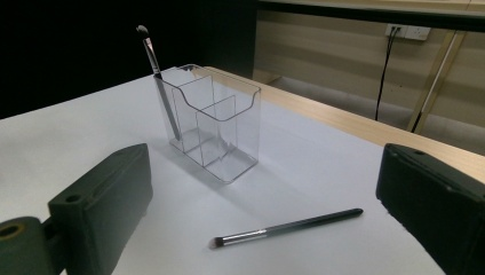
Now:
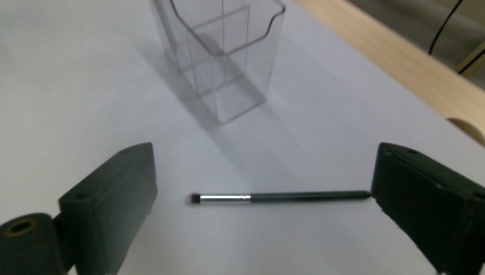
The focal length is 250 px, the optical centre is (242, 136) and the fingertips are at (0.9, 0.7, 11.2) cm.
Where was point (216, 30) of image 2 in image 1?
[211, 112]
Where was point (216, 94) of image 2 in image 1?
[220, 162]
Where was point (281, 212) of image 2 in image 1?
[295, 238]
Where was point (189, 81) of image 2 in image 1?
[194, 159]
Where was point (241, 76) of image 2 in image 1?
[235, 148]
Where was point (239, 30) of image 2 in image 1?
[229, 109]
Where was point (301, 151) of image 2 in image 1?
[298, 191]
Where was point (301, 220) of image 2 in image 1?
[314, 241]
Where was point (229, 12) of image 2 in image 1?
[219, 100]
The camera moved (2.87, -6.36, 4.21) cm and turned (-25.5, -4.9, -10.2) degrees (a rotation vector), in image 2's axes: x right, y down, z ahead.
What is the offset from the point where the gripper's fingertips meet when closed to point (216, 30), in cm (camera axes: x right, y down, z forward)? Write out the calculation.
In image 1: (211, 112)
Lens distortion: small
With the camera's turn undone = (211, 112) rotated by (25.5, 4.9, 10.2) degrees = (246, -17)
Disparity in y = -17 - 30 = -47 px
Pixels from centre = -17 - 136 = -153 px
Depth = (focal length × move down - pixels from centre × move ahead) / disparity = (250 × (-6.36) - (-153) × 4.21) / (-47) = (-1590 - (-644.13)) / (-47) = -945.87 / (-47) = 20.1 cm
Right of the camera = (x - centre x) × depth / focal length = (216 - 242) × 20.1 / 250 = -2.1 cm
Down from the camera = (y - centre y) × depth / focal length = (30 - 136) × 20.1 / 250 = -8.5 cm
Offset = (right, down, depth) - fingertips = (-2.1, -8.5, 20.1) - (0.9, 0.7, 11.2) = (-3.0, -9.2, 8.9) cm
Would closing now pinch that exact spot? no
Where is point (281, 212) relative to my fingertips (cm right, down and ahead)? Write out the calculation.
In image 1: (295, 238)
Lens distortion: small
With the camera's turn undone = (295, 238) rotated by (25.5, 4.9, 10.2) degrees = (304, 132)
Disparity in y = 132 - 212 = -80 px
Pixels from centre = 132 - 136 = -4 px
Depth = (focal length × move down - pixels from centre × move ahead) / disparity = (250 × (-6.36) - (-4) × 4.21) / (-80) = (-1590 - (-16.84)) / (-80) = -1573.16 / (-80) = 19.7 cm
Right of the camera = (x - centre x) × depth / focal length = (281 - 242) × 19.7 / 250 = 3.1 cm
Down from the camera = (y - centre y) × depth / focal length = (212 - 136) × 19.7 / 250 = 6.0 cm
Offset = (right, down, depth) - fingertips = (3.1, 6.0, 19.7) - (0.9, 0.7, 11.2) = (2.2, 5.3, 8.5) cm
Would closing now pinch that exact spot? no
